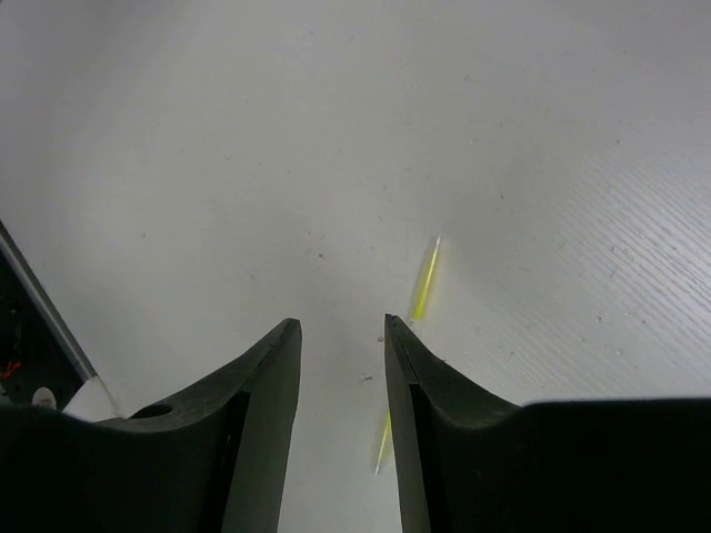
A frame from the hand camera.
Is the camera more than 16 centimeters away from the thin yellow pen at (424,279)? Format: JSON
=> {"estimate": true}
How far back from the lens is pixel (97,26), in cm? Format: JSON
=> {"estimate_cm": 39.9}
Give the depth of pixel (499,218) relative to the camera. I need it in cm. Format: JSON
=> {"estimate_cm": 26.1}
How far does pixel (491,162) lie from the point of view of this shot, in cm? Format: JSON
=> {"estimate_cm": 26.4}
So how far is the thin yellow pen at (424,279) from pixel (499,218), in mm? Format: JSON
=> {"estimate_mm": 58}
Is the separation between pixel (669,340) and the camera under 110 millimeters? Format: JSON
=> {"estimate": false}
